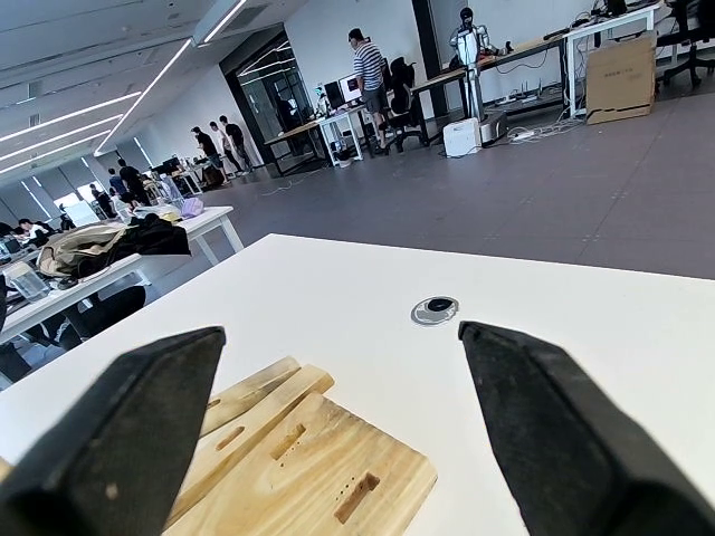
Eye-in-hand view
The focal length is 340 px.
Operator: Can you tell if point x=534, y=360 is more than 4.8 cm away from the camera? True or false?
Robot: true
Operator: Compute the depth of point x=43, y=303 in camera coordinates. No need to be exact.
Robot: 118 cm
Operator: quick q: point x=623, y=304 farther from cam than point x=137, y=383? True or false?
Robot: true
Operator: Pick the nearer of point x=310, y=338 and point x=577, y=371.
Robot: point x=577, y=371
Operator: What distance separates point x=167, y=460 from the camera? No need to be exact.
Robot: 7 cm
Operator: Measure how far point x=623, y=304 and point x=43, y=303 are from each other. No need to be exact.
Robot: 158 cm
